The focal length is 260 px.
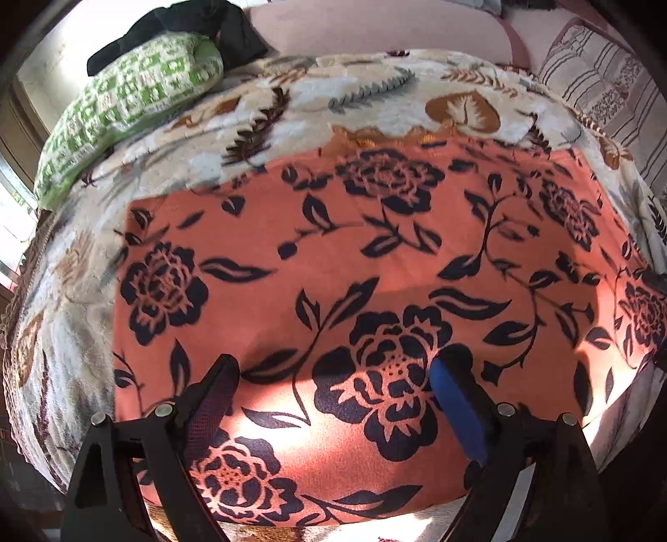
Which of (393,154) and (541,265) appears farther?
(393,154)

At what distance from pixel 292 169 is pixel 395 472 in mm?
206

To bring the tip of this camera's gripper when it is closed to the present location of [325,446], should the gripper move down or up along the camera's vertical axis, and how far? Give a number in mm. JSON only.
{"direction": "down", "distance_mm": 36}

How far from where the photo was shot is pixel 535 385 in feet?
0.302

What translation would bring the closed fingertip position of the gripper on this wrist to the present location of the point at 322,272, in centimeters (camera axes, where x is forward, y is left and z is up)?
(0.5, 0.5, 4.2)

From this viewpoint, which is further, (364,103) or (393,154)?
(364,103)

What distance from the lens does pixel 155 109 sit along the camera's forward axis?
0.949ft

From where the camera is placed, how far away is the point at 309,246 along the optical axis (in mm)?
143

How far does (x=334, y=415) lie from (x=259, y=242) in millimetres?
104

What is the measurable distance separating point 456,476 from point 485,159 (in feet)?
0.746

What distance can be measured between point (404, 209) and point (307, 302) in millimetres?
83

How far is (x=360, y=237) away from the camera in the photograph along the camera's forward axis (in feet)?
0.468

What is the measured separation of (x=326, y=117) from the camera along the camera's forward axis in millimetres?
261

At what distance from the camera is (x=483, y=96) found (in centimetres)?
28.3

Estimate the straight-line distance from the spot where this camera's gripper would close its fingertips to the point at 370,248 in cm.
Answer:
6.0

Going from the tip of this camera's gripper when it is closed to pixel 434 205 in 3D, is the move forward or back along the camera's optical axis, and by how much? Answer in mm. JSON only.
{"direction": "forward", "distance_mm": 20}

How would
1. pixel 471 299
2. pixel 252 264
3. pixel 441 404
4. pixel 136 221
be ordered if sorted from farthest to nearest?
pixel 136 221 → pixel 252 264 → pixel 471 299 → pixel 441 404

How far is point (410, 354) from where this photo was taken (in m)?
0.109

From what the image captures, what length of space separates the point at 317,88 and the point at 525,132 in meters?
0.315

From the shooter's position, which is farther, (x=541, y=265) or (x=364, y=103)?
(x=364, y=103)

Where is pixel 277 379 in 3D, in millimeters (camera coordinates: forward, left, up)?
(112, 26, -43)

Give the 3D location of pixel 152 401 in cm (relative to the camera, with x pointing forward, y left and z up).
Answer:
(10.9, 10.3, -6.6)

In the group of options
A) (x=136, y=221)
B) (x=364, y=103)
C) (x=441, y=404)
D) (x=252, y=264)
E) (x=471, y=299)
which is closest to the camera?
(x=441, y=404)

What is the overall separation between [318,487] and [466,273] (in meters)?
0.130

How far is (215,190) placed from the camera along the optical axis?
0.180 m

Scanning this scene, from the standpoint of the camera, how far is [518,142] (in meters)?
0.226

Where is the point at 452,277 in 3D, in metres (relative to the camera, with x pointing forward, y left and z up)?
(0.127, -0.064, 0.005)
